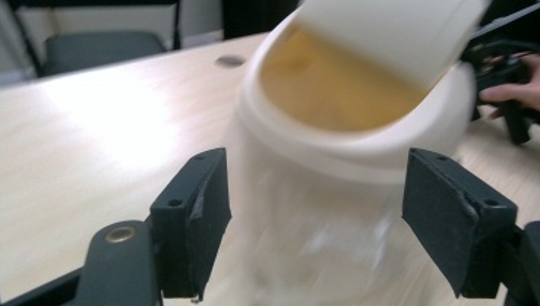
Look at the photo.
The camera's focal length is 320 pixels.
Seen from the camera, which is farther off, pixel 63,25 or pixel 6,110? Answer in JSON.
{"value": "pixel 63,25"}
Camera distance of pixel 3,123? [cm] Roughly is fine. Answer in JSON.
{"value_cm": 38}
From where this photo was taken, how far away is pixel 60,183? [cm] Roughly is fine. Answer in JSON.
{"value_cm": 31}
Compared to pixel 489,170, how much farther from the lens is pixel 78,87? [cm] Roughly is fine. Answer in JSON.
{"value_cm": 8}
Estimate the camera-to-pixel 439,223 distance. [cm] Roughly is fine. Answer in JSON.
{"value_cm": 8}
